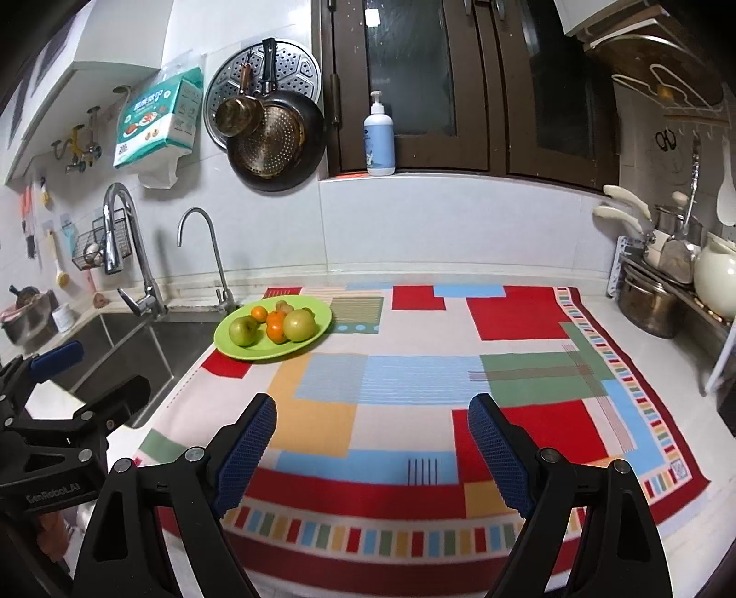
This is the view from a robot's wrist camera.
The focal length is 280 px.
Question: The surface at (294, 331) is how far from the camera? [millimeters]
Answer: I'd say 415 millimeters.

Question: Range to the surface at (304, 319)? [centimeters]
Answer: I'd estimate 41.9 centimeters.

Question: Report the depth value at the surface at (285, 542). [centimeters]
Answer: 17.8 centimeters, roughly.

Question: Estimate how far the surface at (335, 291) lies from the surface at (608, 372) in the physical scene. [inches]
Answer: Close to 21.8 inches.

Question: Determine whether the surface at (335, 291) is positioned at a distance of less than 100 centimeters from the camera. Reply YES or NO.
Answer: YES

